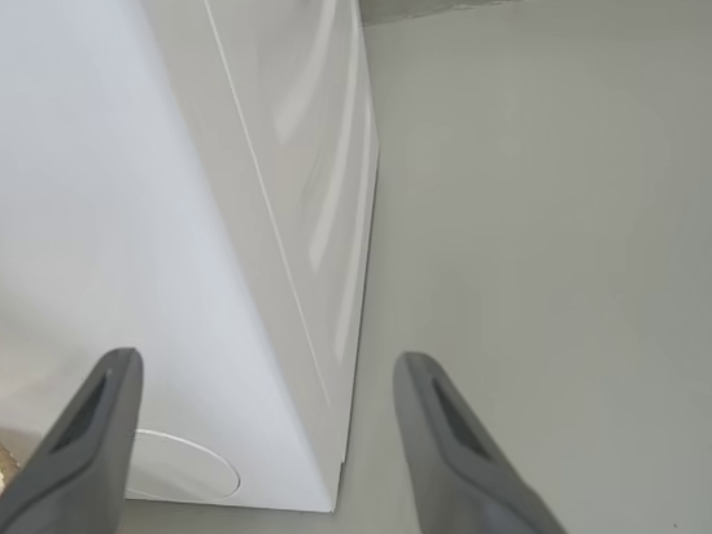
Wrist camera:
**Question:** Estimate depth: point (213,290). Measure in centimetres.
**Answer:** about 26.8 cm

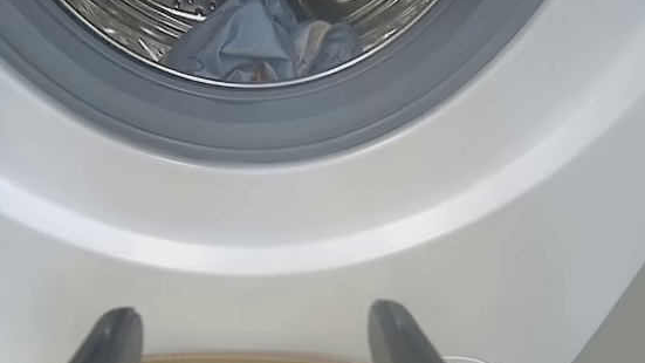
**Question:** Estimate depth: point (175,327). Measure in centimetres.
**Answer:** about 41.4 cm

